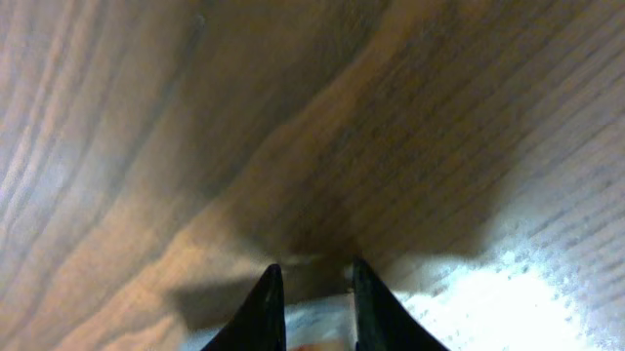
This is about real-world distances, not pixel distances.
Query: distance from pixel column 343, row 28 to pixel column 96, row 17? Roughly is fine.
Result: 0.07 meters
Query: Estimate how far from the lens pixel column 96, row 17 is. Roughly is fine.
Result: 0.09 meters
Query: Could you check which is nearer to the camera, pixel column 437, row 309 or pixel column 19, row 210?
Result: pixel column 437, row 309
